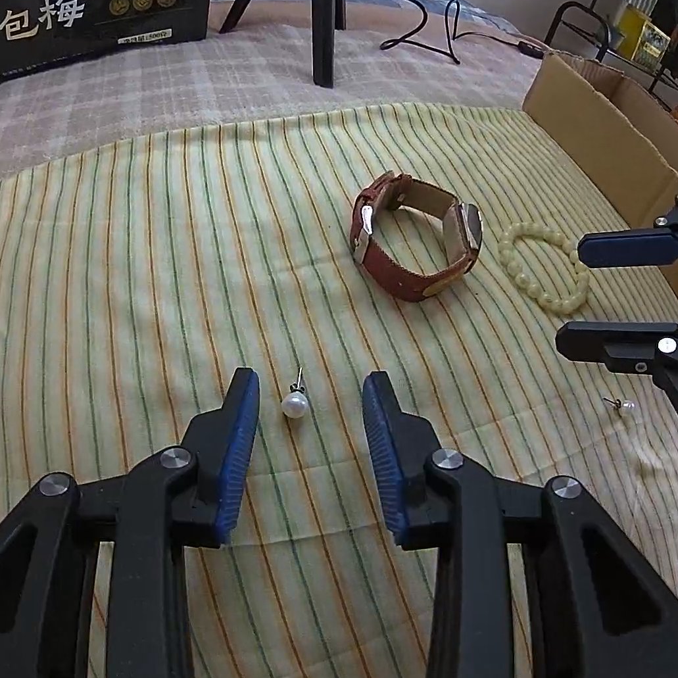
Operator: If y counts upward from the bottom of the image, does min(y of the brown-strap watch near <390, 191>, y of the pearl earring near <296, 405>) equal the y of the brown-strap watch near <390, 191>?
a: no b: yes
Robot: a
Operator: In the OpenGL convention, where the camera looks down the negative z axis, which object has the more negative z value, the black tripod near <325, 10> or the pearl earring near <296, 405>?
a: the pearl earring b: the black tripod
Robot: b
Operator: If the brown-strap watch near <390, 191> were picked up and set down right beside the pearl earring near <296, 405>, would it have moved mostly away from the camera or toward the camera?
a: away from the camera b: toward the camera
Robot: b
